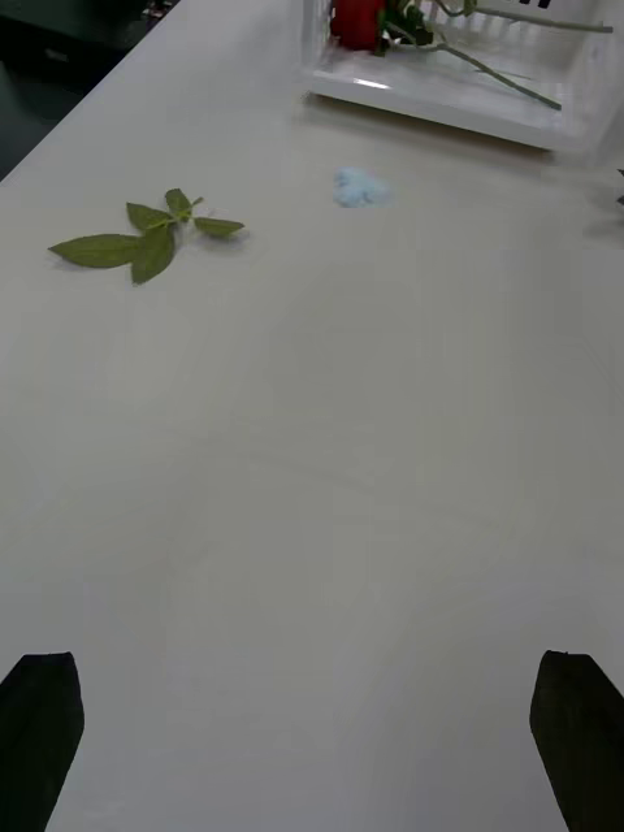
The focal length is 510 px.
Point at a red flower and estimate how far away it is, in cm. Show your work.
Position in the image: (354, 24)
Edges: (332, 25), (377, 25)
Apparent size = 377 − 332 = 45 px
Real size ≈ 5.7 cm
Distance = focal length × real size ÷ apparent size = 510 × 5.7 ÷ 45 = 64.6 cm
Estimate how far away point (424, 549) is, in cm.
33.6
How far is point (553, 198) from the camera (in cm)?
55.0
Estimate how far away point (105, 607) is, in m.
0.300
